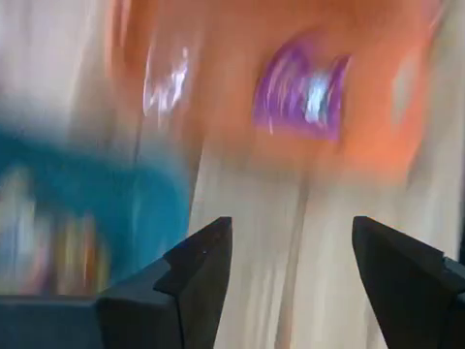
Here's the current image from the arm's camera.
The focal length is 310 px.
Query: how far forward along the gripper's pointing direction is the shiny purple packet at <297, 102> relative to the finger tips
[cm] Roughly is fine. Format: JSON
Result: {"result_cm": 16}
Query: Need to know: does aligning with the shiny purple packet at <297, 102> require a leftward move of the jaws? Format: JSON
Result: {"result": false}
